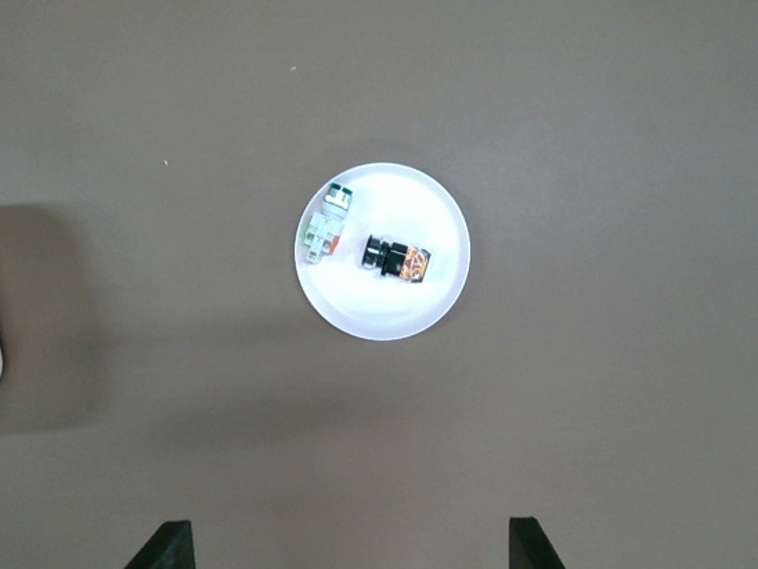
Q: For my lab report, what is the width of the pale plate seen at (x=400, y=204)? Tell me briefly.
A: Around 18.5 centimetres across.
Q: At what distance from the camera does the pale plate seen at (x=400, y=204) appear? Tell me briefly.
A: Estimated at 57.2 centimetres.
